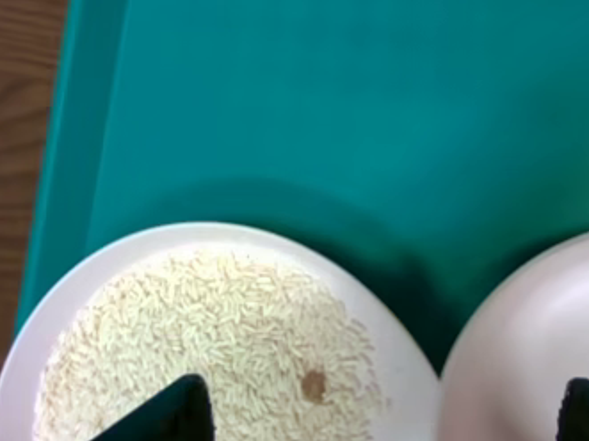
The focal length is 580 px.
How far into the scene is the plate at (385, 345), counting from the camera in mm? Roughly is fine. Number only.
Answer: 190
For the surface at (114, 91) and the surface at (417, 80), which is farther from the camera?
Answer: surface at (114, 91)
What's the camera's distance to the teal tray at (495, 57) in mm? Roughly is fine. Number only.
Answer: 191
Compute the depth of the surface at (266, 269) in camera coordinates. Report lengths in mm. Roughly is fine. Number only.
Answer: 208
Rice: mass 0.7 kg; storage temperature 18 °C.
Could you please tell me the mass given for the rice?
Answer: It is 0.7 kg.
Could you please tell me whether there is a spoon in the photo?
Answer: No, there is no spoon to be seen in the photo.
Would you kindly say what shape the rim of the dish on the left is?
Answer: The rim of the dish on the left is round.
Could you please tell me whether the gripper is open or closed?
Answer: The gripper is open.
